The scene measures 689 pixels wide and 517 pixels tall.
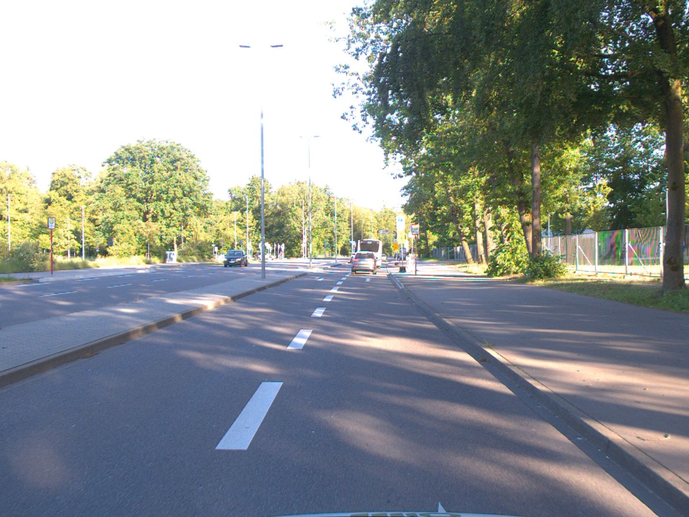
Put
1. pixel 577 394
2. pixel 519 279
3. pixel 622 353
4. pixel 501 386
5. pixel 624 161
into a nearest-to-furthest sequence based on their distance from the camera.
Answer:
pixel 577 394
pixel 501 386
pixel 622 353
pixel 519 279
pixel 624 161

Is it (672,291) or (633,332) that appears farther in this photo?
(672,291)

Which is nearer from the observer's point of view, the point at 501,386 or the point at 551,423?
the point at 551,423

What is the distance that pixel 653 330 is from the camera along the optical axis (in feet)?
37.8

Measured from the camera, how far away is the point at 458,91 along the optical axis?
2005 cm

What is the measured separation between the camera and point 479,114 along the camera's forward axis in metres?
21.1

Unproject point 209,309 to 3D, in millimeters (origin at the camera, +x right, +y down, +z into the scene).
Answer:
(-3458, 1259, 17938)

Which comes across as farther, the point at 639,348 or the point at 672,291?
the point at 672,291

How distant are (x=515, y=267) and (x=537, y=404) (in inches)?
1169

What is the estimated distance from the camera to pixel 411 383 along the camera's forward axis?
8.30 meters

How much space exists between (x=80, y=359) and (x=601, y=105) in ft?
47.3

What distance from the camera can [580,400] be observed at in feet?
22.2

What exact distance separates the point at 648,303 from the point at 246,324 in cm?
944

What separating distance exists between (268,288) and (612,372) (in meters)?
21.0

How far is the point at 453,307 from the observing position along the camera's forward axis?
17897mm

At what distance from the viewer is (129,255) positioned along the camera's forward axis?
2966 inches

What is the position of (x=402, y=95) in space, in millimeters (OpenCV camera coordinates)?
(1431, -3824, 17105)

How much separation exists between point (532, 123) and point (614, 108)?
214 cm

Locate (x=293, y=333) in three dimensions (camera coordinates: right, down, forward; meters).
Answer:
(-0.97, 1.36, 13.26)

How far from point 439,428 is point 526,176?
2782 cm

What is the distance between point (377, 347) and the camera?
1136cm

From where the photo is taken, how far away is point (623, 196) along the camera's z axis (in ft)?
207

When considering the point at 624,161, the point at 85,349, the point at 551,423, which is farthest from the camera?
the point at 624,161
